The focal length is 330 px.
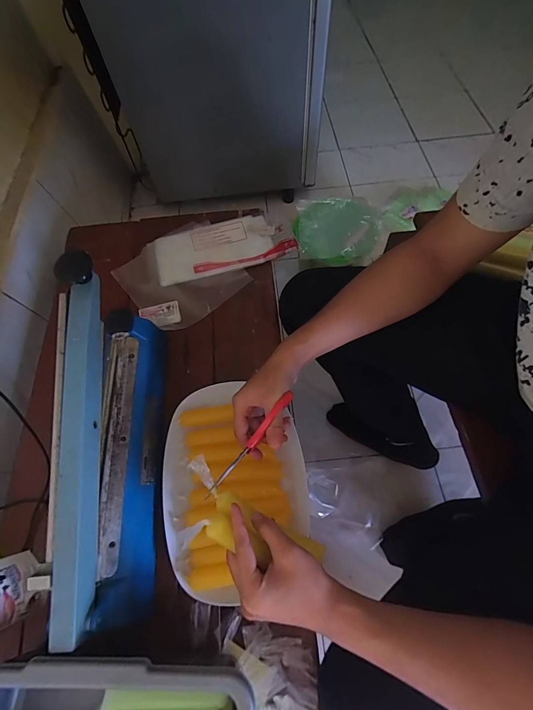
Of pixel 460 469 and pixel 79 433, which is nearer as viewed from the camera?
pixel 79 433

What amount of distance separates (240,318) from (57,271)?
0.290 meters

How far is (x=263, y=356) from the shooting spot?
1.857ft

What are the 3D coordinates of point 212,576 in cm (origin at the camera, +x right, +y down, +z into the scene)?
(-6.5, 27.0, 41.0)

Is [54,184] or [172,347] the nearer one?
[172,347]

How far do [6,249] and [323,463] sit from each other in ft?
2.607

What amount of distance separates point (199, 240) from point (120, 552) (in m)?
0.532

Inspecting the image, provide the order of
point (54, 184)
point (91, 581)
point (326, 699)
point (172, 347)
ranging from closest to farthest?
1. point (91, 581)
2. point (326, 699)
3. point (172, 347)
4. point (54, 184)

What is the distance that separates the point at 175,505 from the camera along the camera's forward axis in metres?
0.452

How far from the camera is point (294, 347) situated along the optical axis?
421 millimetres

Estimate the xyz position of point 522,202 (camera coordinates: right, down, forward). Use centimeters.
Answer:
(23.9, -14.3, 30.0)

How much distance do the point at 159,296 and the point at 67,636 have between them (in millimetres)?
482

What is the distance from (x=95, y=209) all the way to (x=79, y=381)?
84.2 cm

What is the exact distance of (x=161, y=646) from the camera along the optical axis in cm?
39.3

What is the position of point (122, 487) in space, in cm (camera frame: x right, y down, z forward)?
(-17.7, 16.3, 41.2)

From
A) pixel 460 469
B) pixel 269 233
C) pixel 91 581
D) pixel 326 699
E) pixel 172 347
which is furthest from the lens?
pixel 460 469

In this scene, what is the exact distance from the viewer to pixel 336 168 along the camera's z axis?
1.348 meters

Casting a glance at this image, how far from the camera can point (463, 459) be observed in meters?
0.753

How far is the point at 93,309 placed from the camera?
412 mm

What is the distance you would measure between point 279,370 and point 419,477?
1.756 ft

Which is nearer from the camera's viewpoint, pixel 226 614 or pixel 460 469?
pixel 226 614

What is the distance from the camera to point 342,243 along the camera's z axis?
798 mm

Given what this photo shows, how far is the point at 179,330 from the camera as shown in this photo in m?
0.576
